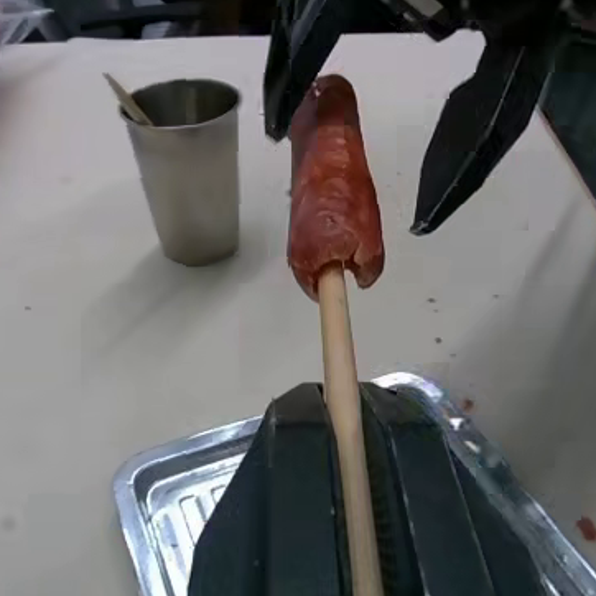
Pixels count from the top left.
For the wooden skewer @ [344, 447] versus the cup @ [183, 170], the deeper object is the cup.
